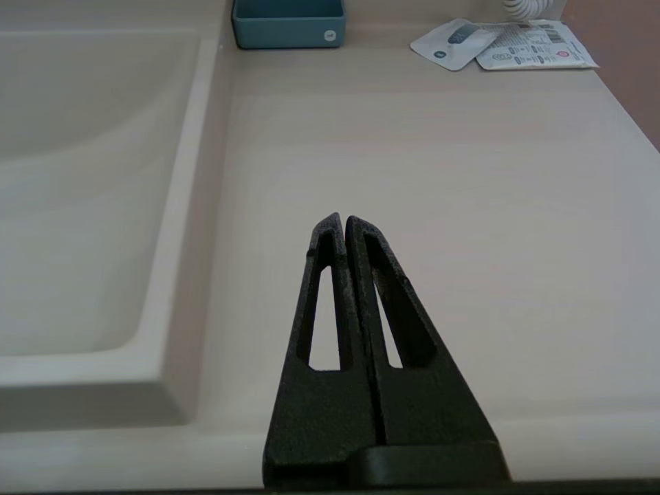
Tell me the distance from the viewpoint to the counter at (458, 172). 36.7 centimeters
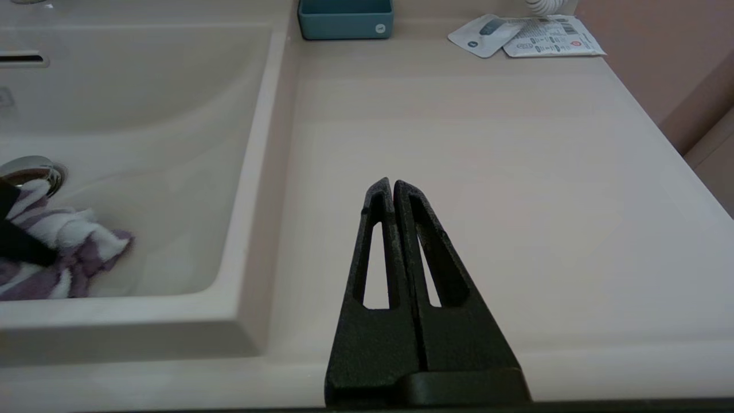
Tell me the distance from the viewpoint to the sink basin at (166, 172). 40.3 centimeters
